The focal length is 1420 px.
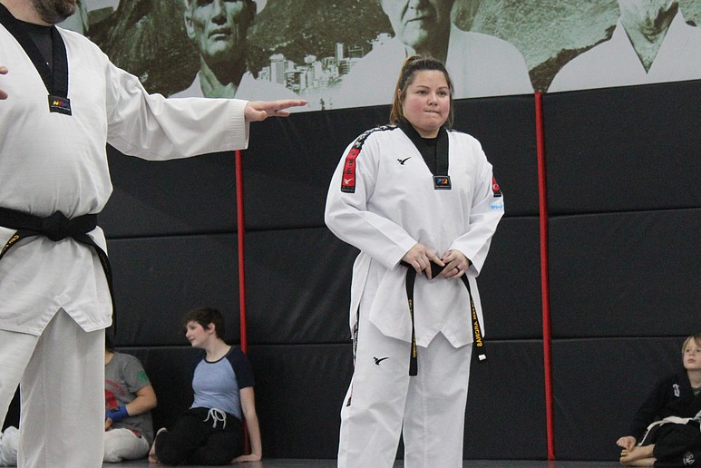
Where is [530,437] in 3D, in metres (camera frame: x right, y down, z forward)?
(1.06, 1.20, 8.43)

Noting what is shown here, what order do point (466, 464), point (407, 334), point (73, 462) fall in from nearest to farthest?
point (73, 462), point (407, 334), point (466, 464)

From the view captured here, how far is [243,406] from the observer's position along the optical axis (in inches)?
349

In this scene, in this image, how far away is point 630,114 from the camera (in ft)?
27.0

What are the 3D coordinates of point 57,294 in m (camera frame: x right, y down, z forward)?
(-0.66, 0.14, 3.18)

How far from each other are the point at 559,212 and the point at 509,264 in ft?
1.41

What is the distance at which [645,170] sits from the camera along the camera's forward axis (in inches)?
324

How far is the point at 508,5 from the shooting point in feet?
29.1

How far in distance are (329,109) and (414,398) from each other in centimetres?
437

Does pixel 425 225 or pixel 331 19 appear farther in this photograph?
pixel 331 19

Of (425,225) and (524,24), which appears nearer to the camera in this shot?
(425,225)

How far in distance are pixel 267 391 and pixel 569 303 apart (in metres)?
2.06

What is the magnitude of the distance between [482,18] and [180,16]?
221 cm

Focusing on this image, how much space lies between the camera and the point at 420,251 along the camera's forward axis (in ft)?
16.0

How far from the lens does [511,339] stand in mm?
8541

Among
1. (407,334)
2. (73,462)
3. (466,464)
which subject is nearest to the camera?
(73,462)

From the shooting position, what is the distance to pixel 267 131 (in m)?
9.17

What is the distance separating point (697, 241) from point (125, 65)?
4251 mm

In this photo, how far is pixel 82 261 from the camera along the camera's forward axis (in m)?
3.26

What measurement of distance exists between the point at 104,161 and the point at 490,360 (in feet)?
17.9

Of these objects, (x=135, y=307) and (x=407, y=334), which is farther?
(x=135, y=307)

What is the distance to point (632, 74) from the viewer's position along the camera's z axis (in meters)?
8.56

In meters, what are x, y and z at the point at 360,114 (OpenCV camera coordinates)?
(0.06, -0.74, 8.86)
